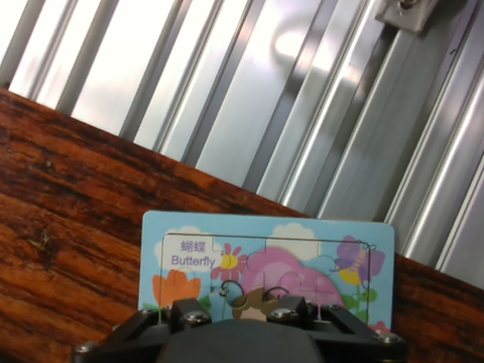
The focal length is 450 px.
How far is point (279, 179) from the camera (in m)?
0.274
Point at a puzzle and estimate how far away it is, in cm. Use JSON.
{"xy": [234, 261], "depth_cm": 26.8}
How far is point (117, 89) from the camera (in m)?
0.273
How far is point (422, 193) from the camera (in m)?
0.274
